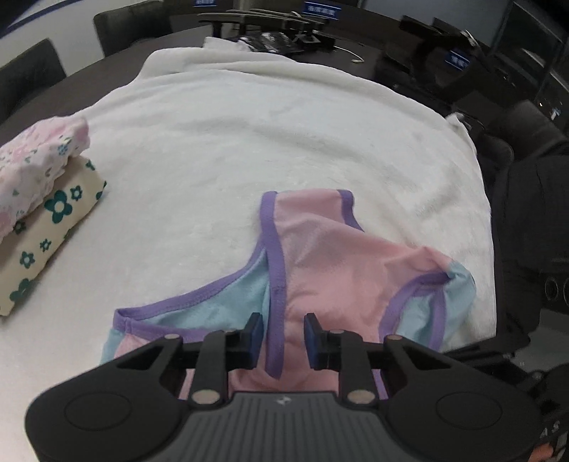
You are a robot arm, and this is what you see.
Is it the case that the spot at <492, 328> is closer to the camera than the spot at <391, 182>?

Yes.

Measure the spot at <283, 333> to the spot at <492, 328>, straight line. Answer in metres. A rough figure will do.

The distance is about 0.21 metres.

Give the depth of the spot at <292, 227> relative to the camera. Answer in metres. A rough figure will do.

0.20 metres.

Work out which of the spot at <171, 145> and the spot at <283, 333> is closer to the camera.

Looks like the spot at <283, 333>.

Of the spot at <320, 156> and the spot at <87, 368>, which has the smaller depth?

The spot at <87, 368>, I think.

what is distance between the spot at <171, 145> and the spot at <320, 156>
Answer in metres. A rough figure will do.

~0.17 metres

